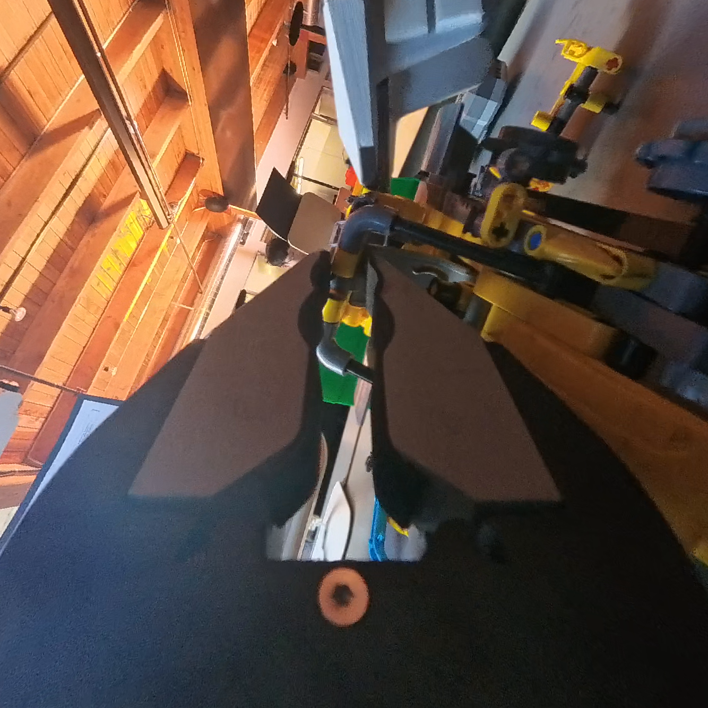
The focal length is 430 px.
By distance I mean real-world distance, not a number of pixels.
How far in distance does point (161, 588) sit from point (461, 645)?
35 millimetres

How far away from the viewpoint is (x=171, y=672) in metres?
0.049

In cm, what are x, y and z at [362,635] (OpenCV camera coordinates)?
(0.1, 3.0, 5.2)

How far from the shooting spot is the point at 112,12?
357.0cm

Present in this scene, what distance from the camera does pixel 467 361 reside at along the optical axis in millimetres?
91

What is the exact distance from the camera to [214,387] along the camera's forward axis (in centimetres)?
8.4

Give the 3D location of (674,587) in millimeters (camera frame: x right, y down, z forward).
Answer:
(41, 29, 59)

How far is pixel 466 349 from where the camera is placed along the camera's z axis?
9.3cm

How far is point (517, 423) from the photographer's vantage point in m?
0.078

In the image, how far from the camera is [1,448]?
3.079 metres

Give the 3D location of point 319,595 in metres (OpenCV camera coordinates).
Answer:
(-0.004, 0.028, 0.055)

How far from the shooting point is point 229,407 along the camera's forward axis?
0.080 m

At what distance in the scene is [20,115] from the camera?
3.056m
